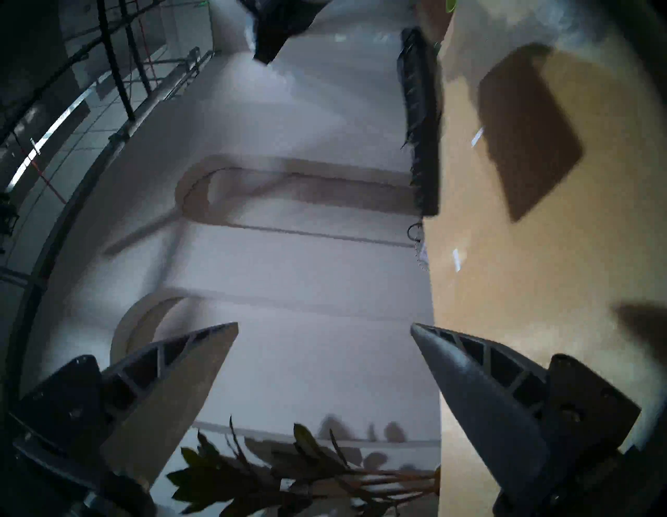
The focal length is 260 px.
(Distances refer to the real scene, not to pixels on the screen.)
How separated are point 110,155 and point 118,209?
847 mm

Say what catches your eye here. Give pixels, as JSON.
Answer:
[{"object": "keyboard", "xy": [422, 119]}]

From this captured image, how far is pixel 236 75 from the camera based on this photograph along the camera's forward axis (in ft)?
10.400

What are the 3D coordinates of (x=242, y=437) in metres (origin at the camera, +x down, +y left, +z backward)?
(0.962, 0.459, -1.233)

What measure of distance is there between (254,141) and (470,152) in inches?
89.41

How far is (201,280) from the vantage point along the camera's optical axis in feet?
5.300

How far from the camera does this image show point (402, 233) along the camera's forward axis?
2.180 metres

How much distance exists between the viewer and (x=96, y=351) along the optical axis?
130.7cm

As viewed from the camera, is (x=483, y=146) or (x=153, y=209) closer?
(x=483, y=146)

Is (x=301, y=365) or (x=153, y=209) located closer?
(x=301, y=365)

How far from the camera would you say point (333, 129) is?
8.119ft

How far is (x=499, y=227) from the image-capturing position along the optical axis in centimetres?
33.2

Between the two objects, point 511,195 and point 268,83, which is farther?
point 268,83

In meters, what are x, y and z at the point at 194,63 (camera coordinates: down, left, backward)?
(-2.809, 1.951, -3.184)

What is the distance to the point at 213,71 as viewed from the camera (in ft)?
10.488

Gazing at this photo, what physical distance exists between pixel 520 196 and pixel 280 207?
2048 mm

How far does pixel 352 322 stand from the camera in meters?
1.773

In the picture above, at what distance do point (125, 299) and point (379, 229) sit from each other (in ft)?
6.425
